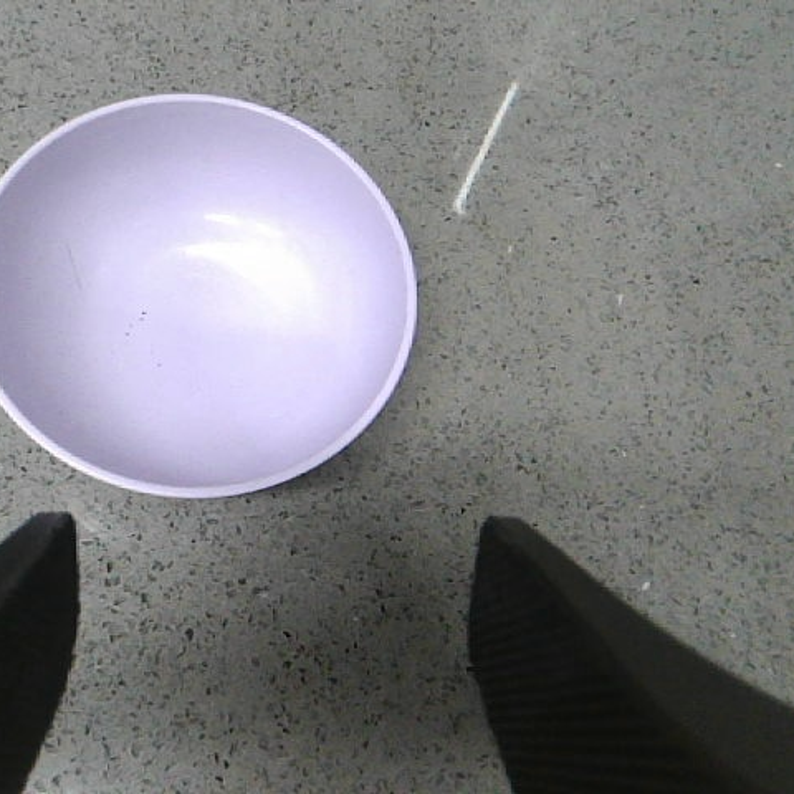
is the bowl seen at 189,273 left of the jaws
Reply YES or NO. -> YES
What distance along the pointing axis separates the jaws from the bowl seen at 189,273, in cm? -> Moving straight along its axis, the tool tip reaches the level of the bowl seen at 189,273 after 18.7 cm.
